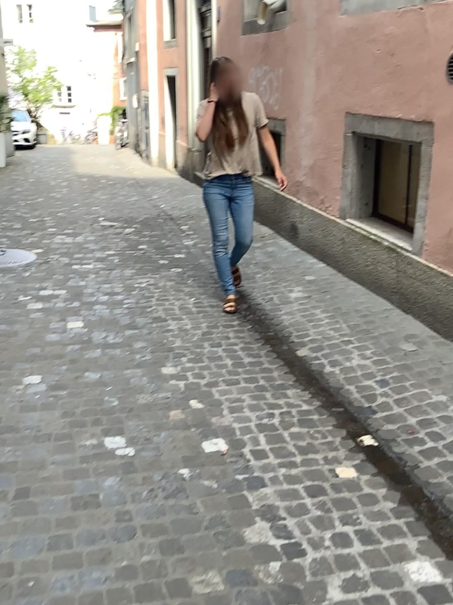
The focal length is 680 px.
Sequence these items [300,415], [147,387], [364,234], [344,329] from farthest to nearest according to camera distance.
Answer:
1. [364,234]
2. [344,329]
3. [147,387]
4. [300,415]

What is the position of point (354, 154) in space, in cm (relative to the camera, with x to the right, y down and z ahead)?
(94, -109, 494)

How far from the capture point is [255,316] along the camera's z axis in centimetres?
451

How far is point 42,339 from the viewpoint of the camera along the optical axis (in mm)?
3990

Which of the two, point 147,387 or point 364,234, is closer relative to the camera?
point 147,387

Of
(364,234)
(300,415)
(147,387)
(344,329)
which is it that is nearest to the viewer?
(300,415)

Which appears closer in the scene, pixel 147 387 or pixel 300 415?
pixel 300 415

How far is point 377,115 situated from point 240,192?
1.01 metres

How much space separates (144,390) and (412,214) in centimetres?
211

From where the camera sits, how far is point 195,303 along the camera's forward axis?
4760 mm

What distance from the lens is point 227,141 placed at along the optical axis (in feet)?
14.1

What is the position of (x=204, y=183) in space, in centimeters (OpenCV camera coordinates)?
(-14, -80, 448)

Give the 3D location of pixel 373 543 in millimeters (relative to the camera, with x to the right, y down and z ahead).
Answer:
(497, 810, 2366)

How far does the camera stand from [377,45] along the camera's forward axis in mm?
4252

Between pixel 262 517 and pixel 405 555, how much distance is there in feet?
1.62

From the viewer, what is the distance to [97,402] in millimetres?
3252

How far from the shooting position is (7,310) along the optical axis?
442 centimetres

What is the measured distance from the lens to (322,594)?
2.13 m

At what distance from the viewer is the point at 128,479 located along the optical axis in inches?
104

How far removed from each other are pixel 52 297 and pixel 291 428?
2281mm

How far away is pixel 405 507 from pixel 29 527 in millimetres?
1340

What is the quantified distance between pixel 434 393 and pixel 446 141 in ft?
4.39
